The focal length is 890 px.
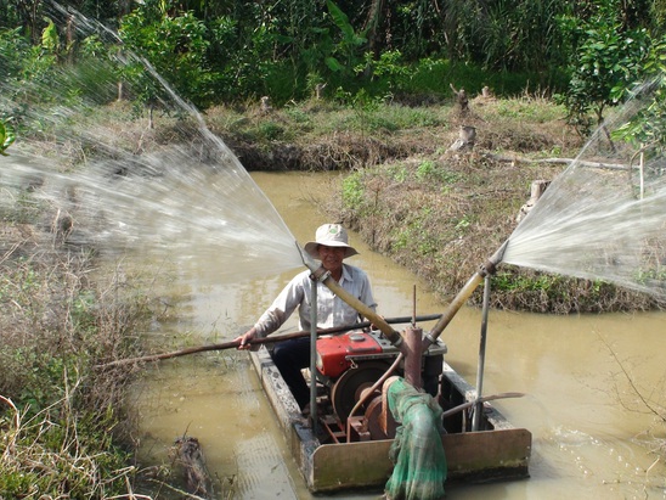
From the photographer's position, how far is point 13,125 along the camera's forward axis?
27.7 ft

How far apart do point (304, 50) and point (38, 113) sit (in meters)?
9.26

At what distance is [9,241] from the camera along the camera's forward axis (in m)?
7.51

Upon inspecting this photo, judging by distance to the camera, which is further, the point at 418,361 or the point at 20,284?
the point at 20,284

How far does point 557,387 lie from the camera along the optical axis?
688 centimetres

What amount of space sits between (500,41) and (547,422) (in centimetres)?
1429

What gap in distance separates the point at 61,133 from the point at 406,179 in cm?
431

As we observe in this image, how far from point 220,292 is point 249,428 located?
110 inches

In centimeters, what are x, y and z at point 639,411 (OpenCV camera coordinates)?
(219, 115, 637)

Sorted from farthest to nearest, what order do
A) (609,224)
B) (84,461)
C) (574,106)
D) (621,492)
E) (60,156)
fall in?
(574,106), (60,156), (609,224), (621,492), (84,461)

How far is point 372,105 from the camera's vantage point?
1613 cm

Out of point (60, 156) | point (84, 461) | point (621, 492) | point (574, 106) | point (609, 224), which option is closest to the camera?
point (84, 461)

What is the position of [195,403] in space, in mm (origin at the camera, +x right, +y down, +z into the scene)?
(-990, 1099, 6378)

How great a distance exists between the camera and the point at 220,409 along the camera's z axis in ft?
20.7

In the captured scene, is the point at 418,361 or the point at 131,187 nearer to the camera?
the point at 418,361

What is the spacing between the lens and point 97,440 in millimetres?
4485

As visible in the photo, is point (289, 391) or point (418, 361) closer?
point (418, 361)

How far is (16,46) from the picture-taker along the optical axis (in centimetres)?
1078

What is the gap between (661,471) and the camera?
219 inches

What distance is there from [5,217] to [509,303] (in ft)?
15.5

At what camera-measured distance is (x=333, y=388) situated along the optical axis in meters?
5.16

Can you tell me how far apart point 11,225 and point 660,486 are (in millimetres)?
5672

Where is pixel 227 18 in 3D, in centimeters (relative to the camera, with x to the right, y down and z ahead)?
(-188, -413, 1590)
